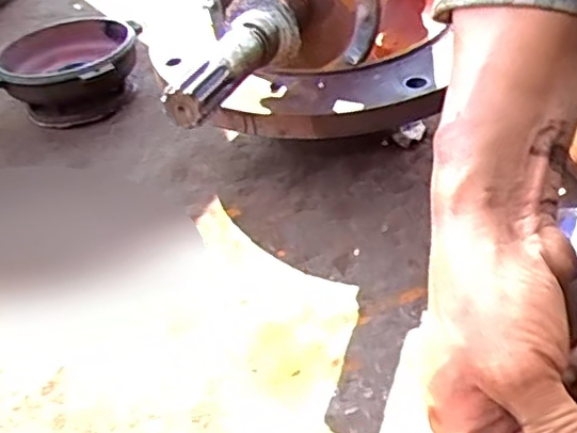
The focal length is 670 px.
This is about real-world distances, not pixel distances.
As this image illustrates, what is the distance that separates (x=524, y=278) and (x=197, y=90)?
0.866ft

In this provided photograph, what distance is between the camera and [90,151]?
791mm

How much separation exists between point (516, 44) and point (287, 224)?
1.160ft

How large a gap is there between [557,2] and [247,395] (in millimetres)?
335

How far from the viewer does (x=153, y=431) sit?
48.1 centimetres

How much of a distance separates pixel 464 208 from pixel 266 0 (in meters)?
0.315

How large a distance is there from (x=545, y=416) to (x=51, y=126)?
69.0 centimetres

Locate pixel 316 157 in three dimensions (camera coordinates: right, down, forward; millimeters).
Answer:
(30, -64, 728)

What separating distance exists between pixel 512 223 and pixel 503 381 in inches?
2.87

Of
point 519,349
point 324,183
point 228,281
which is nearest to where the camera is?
point 519,349

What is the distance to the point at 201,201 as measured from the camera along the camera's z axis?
2.285ft

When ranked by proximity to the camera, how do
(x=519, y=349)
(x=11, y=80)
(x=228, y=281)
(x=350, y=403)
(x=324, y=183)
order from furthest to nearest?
(x=11, y=80) > (x=324, y=183) > (x=228, y=281) > (x=350, y=403) > (x=519, y=349)

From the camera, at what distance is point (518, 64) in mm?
327

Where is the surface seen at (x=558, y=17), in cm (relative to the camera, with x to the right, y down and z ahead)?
(12.9, -9.5, 32.5)

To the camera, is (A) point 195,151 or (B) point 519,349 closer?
(B) point 519,349

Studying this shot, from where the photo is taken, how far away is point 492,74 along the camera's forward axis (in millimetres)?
331

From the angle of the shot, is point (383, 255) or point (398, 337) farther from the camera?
point (383, 255)

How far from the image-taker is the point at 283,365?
51.8 centimetres

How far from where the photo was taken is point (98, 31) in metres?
0.898

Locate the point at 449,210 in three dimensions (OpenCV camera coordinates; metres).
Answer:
(0.075, -0.003, 0.314)

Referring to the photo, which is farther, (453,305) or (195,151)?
(195,151)

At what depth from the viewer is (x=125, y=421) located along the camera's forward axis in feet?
1.609

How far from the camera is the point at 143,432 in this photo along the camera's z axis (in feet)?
1.579
